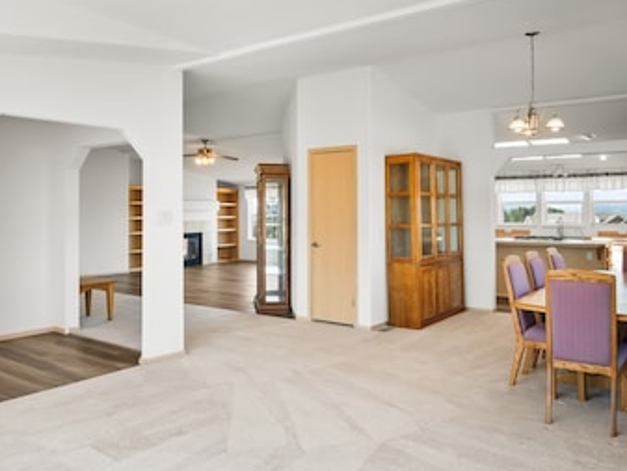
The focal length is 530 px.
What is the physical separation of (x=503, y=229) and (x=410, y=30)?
7.49 metres

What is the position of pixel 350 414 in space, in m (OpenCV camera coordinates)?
(0.24, 1.14, 3.42)

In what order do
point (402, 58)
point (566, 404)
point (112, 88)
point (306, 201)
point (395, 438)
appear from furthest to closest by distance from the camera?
point (306, 201) > point (402, 58) > point (112, 88) > point (566, 404) > point (395, 438)

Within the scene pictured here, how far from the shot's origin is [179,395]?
3.76 m

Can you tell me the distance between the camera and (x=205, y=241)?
13101 millimetres

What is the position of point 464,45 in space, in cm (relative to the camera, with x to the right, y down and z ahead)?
(130, -164, 455)

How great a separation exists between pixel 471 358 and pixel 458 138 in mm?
3274

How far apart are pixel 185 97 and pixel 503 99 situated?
3847mm

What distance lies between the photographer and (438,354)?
4768 millimetres

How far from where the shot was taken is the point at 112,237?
9.46m

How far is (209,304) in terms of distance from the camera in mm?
7593

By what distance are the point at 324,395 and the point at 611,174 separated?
27.3 ft

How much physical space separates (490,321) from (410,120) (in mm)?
2533

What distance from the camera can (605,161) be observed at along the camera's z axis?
943cm

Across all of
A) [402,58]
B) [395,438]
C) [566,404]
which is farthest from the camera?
[402,58]

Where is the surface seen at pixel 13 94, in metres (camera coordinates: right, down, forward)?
(-2.09, -0.99, 3.68)

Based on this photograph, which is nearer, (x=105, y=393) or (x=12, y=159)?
(x=105, y=393)

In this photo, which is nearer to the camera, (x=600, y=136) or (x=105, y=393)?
(x=105, y=393)

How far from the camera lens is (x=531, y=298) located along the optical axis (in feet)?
12.5

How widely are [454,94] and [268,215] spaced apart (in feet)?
9.14

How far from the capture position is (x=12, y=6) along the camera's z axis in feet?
10.4

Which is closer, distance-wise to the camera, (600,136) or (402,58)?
(402,58)

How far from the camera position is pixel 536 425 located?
127 inches
